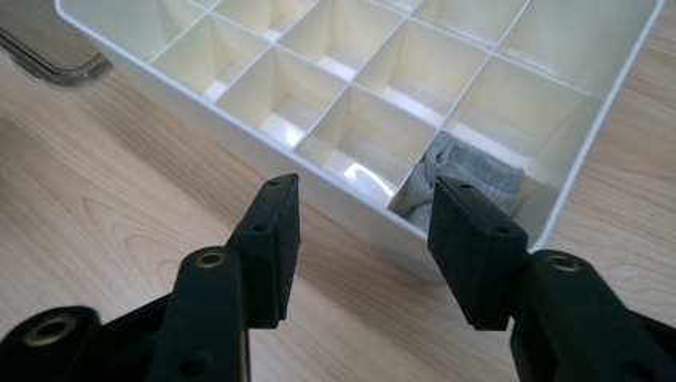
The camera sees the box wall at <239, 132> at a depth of 0.17 meters.
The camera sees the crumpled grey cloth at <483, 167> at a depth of 0.19 meters.
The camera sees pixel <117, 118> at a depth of 0.26 meters.
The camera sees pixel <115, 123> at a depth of 0.26 meters.
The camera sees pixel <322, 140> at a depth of 0.21 meters.
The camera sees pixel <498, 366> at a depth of 0.18 meters.
